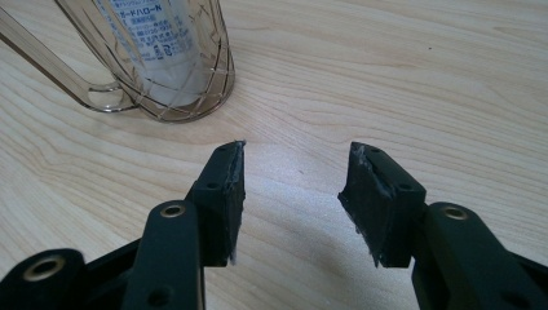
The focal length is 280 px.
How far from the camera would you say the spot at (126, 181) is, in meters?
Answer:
About 0.16 m.
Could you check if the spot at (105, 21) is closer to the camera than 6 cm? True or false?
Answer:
False.
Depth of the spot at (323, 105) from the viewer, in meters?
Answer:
About 0.18 m.
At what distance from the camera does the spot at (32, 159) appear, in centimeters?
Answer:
About 18 cm.
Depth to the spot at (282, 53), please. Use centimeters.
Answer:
About 21 cm.
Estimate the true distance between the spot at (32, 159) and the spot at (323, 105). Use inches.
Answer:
About 7 in.
